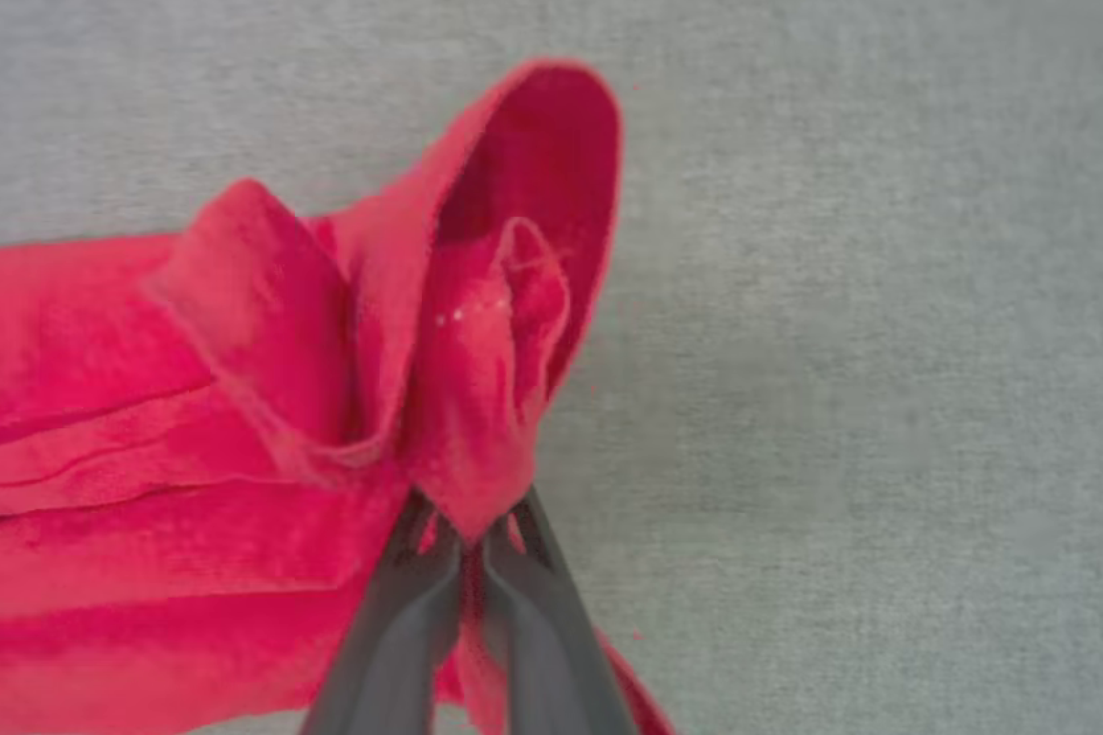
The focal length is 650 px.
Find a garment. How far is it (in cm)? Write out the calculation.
Location: (20, 475)
Opposite edges: (55, 244), (190, 728)
Size in the image = sqrt((190 - 55)^2 + (728 - 244)^2) = 502 px
Actual size: about 14.0 cm
Distance from the camera = focal length * actual size / size in the image = 650 * 14.0 / 502 = 18.1 cm
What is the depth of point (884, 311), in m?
0.16
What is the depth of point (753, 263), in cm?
16.0
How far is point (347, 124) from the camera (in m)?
0.17
